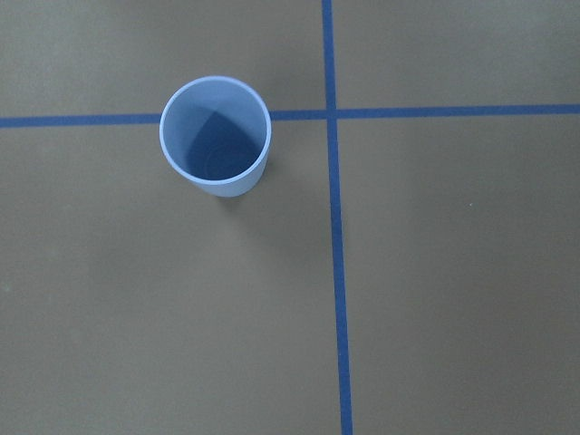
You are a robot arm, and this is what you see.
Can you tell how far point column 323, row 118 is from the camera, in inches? around 16 in
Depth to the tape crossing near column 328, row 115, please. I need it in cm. around 42 cm
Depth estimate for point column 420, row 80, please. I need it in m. around 0.42 m
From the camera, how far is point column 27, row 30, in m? around 0.42 m
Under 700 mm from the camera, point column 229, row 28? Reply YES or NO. YES
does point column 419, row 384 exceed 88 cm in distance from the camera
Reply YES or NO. NO
